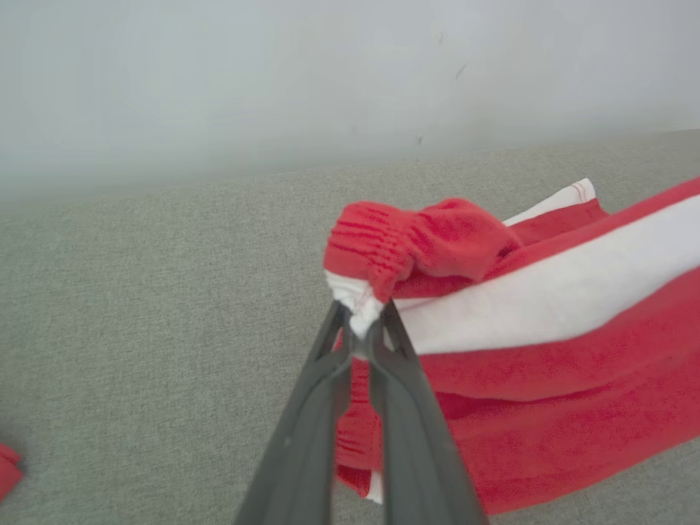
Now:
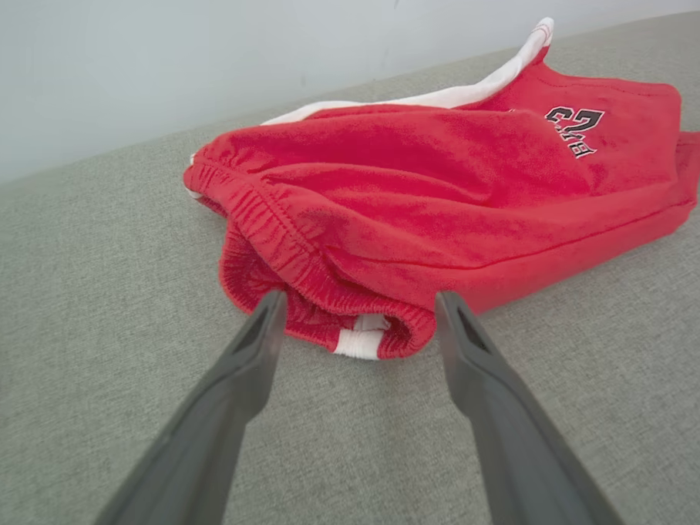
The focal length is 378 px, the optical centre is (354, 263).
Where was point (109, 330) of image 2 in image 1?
[150, 417]
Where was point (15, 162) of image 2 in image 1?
[60, 166]
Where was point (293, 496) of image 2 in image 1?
out of view
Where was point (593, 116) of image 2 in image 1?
hidden
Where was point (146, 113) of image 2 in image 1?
[196, 140]
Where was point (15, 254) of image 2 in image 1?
[63, 308]
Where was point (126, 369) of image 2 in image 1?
[163, 465]
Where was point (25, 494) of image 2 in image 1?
out of view
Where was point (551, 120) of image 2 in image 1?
hidden
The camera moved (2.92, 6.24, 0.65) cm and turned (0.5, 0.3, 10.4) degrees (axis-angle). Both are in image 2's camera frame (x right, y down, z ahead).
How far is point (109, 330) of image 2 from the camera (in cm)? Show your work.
Match in image 1: (150, 417)
Lens distortion: small
With the camera's turn undone = (150, 417) rotated by (-0.5, -0.3, -10.4) degrees = (178, 456)
Parallax in y = 456 − 330 = 126 px
Pixels from centre = 456 − 263 = 193 px
Depth = (focal length × move down − pixels from centre × move ahead) ÷ parallax = (378 × 6.24 − 193 × 0.65) ÷ 126 = (2358.72 − 125.45) ÷ 126 = 2233.27 ÷ 126 = 17.7 cm
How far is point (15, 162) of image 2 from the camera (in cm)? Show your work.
Match in image 1: (60, 166)
Lens distortion: too large to triangulate
Estimated depth ≈ 37.3 cm
